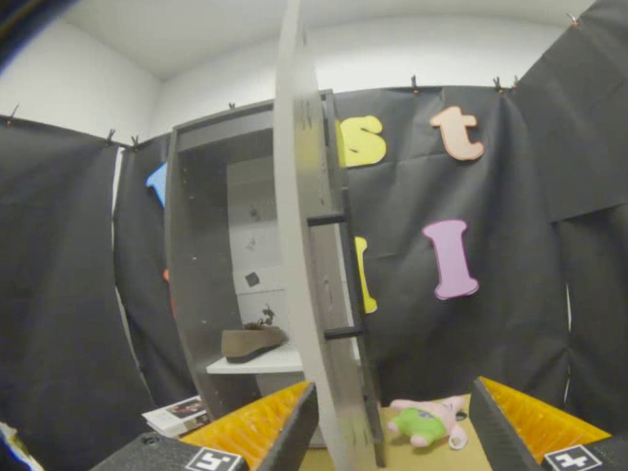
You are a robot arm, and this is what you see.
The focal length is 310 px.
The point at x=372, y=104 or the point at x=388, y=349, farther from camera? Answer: the point at x=372, y=104
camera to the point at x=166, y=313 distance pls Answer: approximately 1.107 meters
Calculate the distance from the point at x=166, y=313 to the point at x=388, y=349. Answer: approximately 0.875 meters
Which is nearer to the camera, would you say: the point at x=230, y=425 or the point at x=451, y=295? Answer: the point at x=230, y=425
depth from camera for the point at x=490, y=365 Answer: approximately 0.943 meters
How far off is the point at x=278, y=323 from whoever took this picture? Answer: approximately 0.830 meters
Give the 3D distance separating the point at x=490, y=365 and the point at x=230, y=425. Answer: approximately 1.191 meters
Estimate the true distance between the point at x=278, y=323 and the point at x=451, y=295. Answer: approximately 0.619 meters
